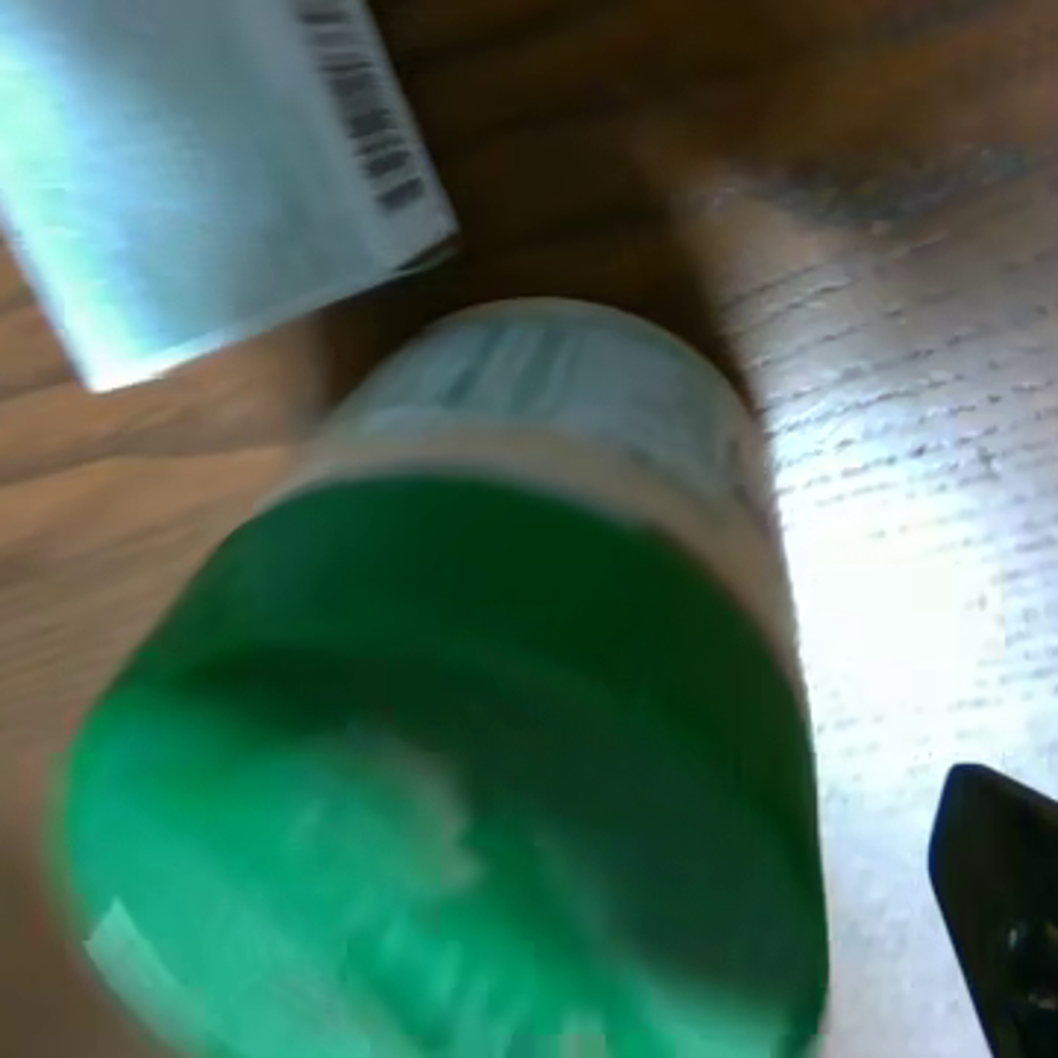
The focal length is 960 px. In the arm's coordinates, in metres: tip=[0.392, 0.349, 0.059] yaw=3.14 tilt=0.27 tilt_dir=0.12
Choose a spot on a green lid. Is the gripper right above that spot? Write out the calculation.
Green lid: pixel (436, 809)
Spot straight below the gripper: (430, 875)
Offset right in the image ≈ 0.005 m
Offset up in the image ≈ 0.024 m
Image right, in the arm's axes = (cos(yaw), sin(yaw)) = (cos(3.14), sin(3.14)) = (-1.000, 0.002)
Image up, in the arm's axes = (-sin(yaw), cos(yaw)) = (-0.002, -1.000)
Move = offset right * image right + offset up * image up = 0.005 * (-1.000, 0.002) + 0.024 * (-0.002, -1.000) = (-0.005, -0.024) m
Goal = tip + move = (0.392, 0.349) + (-0.005, -0.024) = (0.387, 0.325) m
Length of the move = sqrt((-0.005)^2 + (-0.024)^2) = 0.025 m
Lined up (within 0.02 m)? 0.025 >= 0.02, so no
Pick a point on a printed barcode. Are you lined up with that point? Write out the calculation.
Printed barcode: pixel (345, 57)
Spot straight below the gripper: (430, 875)
Offset right in the image ≈ -0.024 m
Offset up in the image ≈ 0.073 m
Image right, in the arm's axes = (cos(yaw), sin(yaw)) = (cos(3.14), sin(3.14)) = (-1.000, 0.002)
Image up, in the arm's axes = (-sin(yaw), cos(yaw)) = (-0.002, -1.000)
Move = offset right * image right + offset up * image up = -0.024 * (-1.000, 0.002) + 0.073 * (-0.002, -1.000) = (0.024, -0.073) m
Goal = tip + move = (0.392, 0.349) + (0.024, -0.073) = (0.416, 0.276) m
Length of the move = sqrt(0.024^2 + (-0.073)^2) = 0.077 m
Lined up (within 0.02 m)? 0.077 >= 0.02, so no
